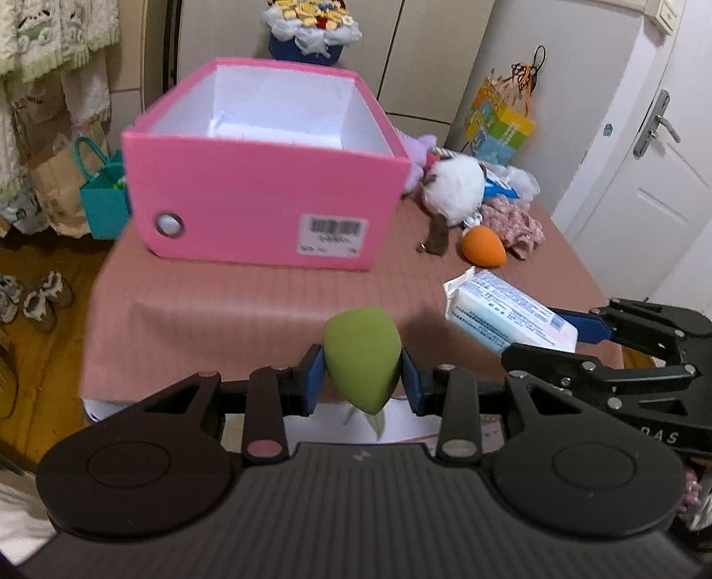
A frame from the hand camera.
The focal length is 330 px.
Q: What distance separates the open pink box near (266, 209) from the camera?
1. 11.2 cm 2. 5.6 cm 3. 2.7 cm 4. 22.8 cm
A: 4. 22.8 cm
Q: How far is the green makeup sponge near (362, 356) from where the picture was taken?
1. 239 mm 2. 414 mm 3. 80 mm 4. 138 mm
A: 4. 138 mm
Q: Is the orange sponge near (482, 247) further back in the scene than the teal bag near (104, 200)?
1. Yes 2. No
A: 2. No
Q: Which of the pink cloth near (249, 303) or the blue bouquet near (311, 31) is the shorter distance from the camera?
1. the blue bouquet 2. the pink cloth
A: 2. the pink cloth
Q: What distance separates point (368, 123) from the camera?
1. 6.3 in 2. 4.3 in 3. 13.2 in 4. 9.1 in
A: 3. 13.2 in
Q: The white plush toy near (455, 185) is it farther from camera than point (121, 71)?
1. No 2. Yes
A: 1. No
